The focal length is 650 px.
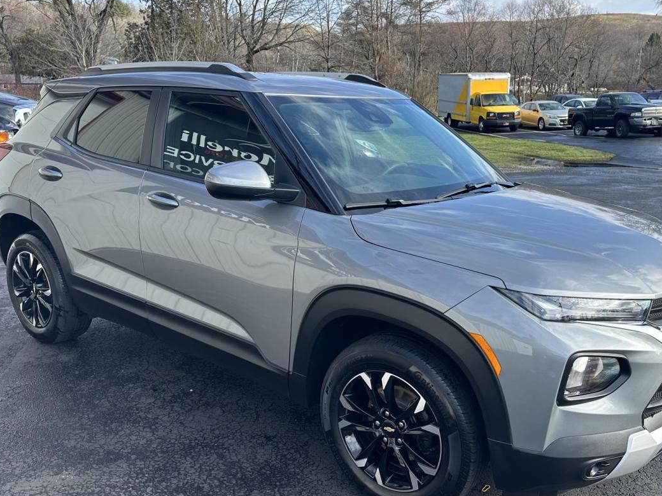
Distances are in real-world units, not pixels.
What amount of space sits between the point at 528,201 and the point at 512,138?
2467 centimetres

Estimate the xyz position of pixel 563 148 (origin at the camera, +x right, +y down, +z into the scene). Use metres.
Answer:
(7.58, -3.25, 20.86)

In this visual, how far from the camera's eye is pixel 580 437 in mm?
2283

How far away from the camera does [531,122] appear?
32.5m

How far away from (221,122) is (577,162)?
16.2 m

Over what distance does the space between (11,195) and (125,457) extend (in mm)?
2244

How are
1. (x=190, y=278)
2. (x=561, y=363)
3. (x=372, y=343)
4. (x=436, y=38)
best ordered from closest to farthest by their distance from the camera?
(x=561, y=363)
(x=372, y=343)
(x=190, y=278)
(x=436, y=38)

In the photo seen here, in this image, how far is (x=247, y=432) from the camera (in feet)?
11.8

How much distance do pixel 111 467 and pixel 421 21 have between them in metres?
53.1

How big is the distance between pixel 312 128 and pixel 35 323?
2.77 meters

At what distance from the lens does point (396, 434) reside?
273cm

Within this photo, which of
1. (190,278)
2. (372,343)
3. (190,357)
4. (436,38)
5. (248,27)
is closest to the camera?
(372,343)

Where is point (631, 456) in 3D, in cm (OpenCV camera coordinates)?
(113, 79, 235)

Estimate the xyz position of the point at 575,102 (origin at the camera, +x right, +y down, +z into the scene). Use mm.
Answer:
(13770, -8244, 36149)

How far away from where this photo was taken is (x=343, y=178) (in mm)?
3124

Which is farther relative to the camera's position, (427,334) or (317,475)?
(317,475)

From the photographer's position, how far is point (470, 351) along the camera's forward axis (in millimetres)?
2383

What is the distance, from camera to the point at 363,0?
48512 millimetres

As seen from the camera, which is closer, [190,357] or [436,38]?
[190,357]

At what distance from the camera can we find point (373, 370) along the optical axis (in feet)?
8.95

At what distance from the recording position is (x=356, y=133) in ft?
11.3

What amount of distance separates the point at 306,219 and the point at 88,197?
175cm

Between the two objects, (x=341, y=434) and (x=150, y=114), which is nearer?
(x=341, y=434)
